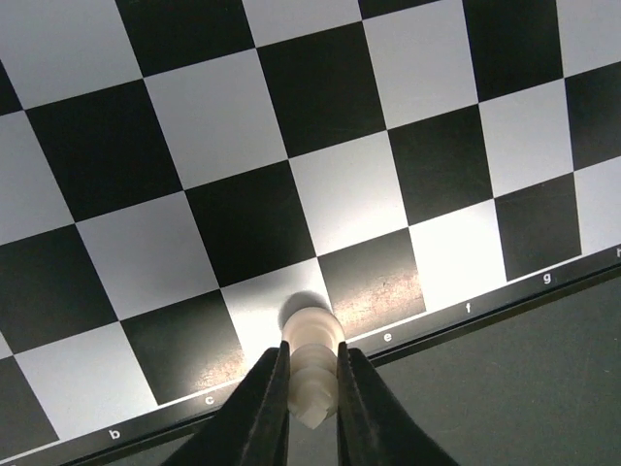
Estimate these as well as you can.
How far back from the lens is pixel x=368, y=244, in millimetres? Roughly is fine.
122 millimeters
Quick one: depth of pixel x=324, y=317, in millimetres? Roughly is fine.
117 millimeters
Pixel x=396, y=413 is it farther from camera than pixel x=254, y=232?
No
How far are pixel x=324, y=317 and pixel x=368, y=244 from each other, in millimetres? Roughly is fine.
27 millimeters
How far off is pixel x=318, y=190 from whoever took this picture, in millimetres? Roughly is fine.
116 millimeters
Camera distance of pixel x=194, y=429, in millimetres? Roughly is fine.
126 millimeters
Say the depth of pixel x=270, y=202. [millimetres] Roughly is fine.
114 millimeters
